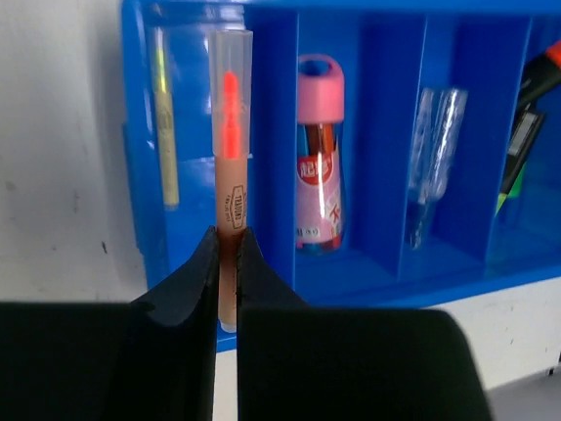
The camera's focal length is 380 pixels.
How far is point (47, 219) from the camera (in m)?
0.260
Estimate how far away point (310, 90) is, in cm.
23.9
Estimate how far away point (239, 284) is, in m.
0.090
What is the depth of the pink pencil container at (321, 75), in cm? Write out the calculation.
Real span: about 13.3 cm
Edge pixels: (320, 55), (320, 252)
Span in pixels = 252 - 55 = 197 px
Depth = focal length * real span / span in pixels = 380 * 13.3 / 197 = 25.7 cm
